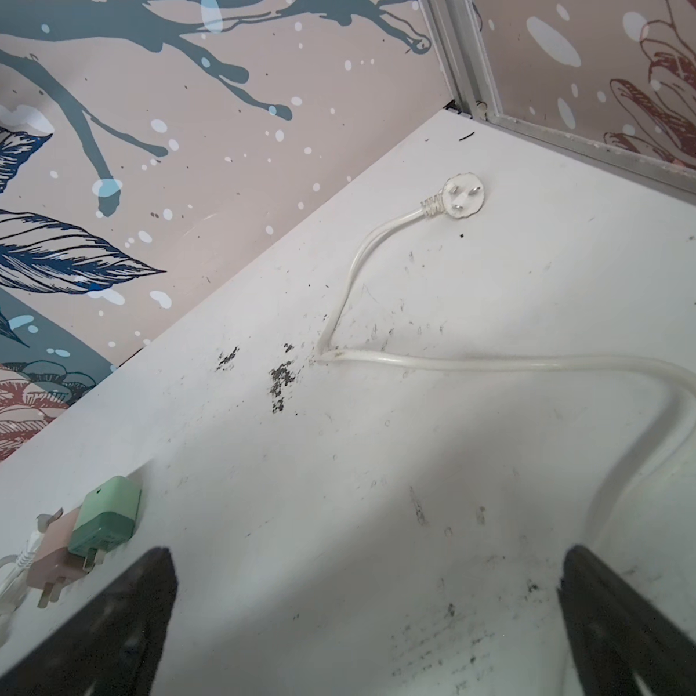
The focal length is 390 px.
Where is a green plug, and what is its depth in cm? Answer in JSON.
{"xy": [108, 513], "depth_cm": 29.8}
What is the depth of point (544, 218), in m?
0.277
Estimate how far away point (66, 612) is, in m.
0.295
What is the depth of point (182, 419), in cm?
36.5
